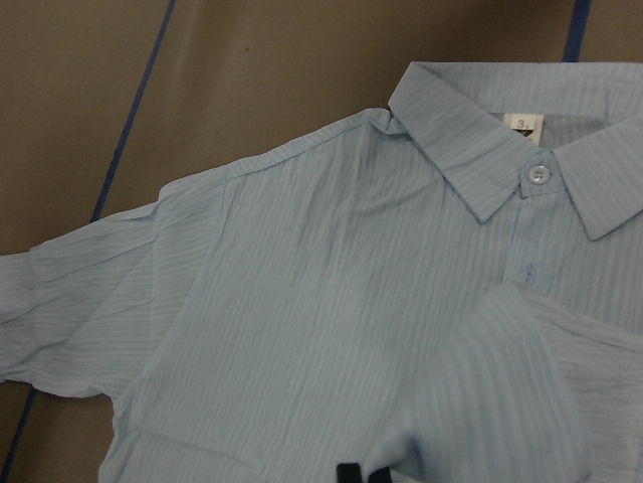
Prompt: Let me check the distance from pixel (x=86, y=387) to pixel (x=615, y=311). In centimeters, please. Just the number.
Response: 41.4

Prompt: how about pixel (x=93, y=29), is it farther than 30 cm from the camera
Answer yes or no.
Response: Yes.

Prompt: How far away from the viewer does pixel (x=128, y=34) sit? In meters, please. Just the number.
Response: 0.514

